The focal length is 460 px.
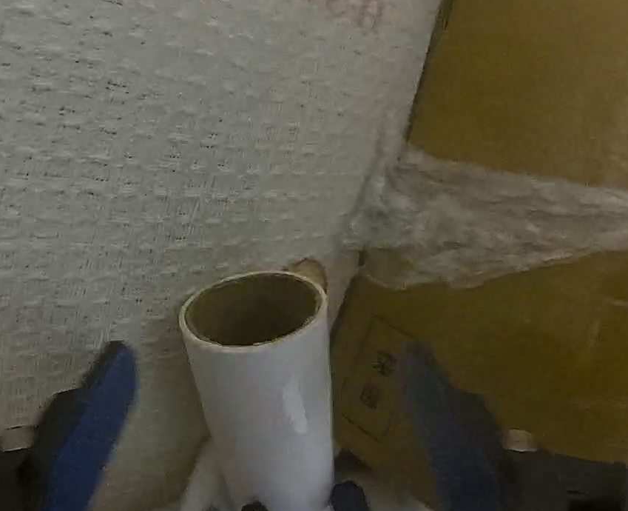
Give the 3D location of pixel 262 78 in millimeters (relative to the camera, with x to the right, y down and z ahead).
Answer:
(-17, -59, 143)

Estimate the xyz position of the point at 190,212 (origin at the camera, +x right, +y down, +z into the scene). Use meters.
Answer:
(-0.040, -0.014, 0.145)

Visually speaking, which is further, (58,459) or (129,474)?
(129,474)

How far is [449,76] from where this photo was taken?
0.655 feet

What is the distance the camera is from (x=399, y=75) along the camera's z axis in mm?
194

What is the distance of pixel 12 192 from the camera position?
100 millimetres

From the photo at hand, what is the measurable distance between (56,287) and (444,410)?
11.0 centimetres

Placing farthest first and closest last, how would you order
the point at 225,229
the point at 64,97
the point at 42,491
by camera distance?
the point at 225,229, the point at 64,97, the point at 42,491

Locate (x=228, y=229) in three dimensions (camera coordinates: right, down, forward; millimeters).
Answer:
(-30, -9, 159)

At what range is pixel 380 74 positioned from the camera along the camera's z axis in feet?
0.604

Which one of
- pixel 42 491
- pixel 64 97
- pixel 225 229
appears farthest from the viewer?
pixel 225 229

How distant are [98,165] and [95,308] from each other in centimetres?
4.6

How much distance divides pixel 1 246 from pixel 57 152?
0.100 feet

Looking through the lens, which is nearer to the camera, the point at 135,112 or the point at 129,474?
the point at 135,112

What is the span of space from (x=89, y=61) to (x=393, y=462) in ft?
0.640

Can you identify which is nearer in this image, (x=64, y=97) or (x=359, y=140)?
(x=64, y=97)

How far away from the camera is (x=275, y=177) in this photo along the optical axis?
165 millimetres

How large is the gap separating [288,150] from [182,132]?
0.150 feet

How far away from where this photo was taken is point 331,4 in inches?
5.94

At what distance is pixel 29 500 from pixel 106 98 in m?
0.100

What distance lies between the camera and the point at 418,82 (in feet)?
0.676

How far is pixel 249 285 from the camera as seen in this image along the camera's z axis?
156 mm

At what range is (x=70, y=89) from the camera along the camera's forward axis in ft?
0.330
